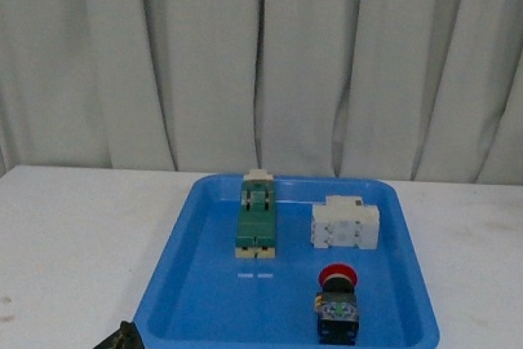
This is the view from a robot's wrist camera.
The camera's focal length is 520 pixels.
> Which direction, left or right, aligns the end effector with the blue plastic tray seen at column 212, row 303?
Going by the photo, left.
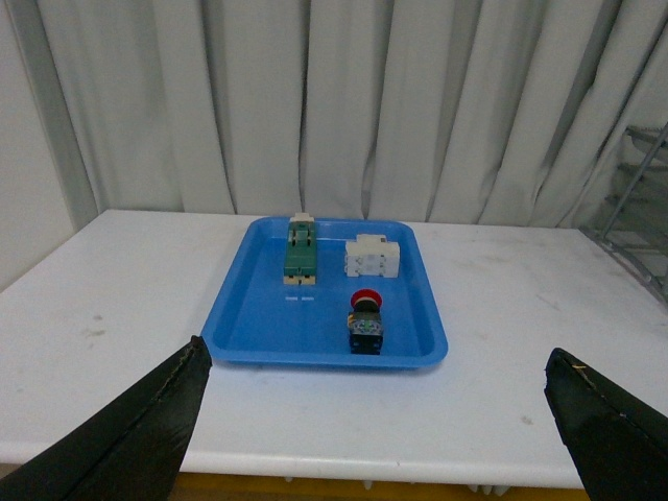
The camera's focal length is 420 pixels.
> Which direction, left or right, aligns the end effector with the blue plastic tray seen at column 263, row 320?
Going by the photo, left.
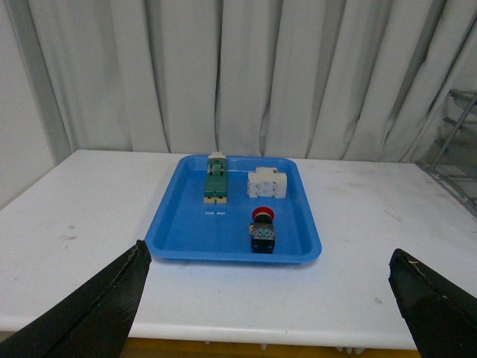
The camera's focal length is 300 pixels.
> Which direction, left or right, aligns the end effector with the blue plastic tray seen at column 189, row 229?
Going by the photo, left.
